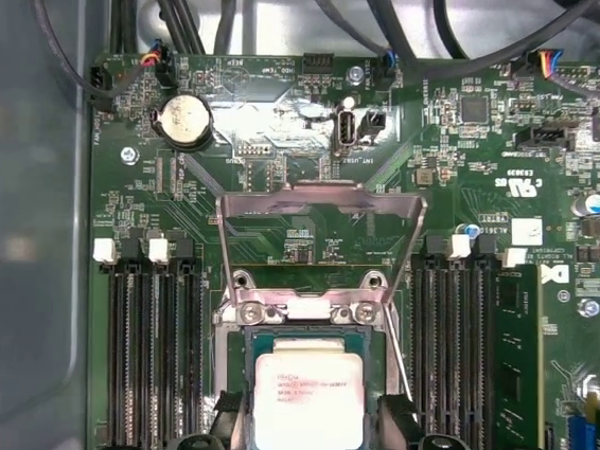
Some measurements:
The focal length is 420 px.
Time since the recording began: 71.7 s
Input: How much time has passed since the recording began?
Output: 71.7 seconds have passed since the recording began.
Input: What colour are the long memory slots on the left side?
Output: Black
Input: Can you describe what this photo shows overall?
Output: The photo looks down into an open computer case with a circuit board inside. A processor sits in its socket near the bottom, below a raised metal frame, with rows of memory slots on both sides. Cables run across the top, and dark gripper fingers reach in at the bottom edge.
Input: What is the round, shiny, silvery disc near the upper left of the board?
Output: A coin cell battery
Input: What does the round coin battery at (182, 123) measure across? Answer in cm. Digits only.
Output: 2.4
